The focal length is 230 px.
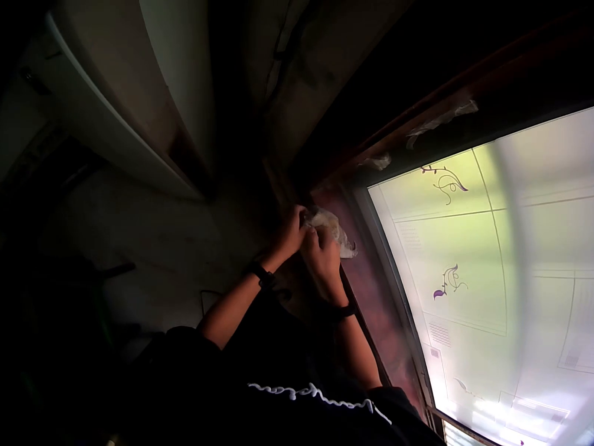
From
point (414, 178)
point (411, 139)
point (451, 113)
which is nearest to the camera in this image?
point (451, 113)

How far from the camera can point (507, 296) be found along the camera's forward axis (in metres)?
0.223

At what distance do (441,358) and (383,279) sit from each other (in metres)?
0.284

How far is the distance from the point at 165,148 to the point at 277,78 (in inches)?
13.73

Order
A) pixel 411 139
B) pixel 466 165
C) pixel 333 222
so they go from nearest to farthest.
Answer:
pixel 466 165 → pixel 411 139 → pixel 333 222

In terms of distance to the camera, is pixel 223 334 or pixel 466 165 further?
pixel 223 334

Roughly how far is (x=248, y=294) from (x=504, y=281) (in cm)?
45.2

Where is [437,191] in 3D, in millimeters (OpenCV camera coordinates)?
(228, -53, 318)

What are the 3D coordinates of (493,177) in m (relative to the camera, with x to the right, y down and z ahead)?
(0.265, -0.063, 0.219)

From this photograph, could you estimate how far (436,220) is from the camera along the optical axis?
13.43 inches

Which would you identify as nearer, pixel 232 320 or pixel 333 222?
pixel 232 320

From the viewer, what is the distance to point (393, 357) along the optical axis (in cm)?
55.2

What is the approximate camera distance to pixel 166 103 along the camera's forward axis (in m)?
0.404

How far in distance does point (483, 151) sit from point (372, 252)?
0.396m

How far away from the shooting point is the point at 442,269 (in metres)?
0.365

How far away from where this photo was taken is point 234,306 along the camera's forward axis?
0.395 m

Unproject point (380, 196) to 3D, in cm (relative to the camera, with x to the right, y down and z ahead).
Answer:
(18.5, -5.9, 48.2)

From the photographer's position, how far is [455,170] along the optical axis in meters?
0.270

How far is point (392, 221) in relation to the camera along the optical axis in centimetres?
47.3

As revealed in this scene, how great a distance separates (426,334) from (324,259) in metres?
0.357

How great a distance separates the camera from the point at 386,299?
556 millimetres

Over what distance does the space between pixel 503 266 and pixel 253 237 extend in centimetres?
131.0

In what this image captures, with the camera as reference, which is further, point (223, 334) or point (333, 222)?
point (333, 222)
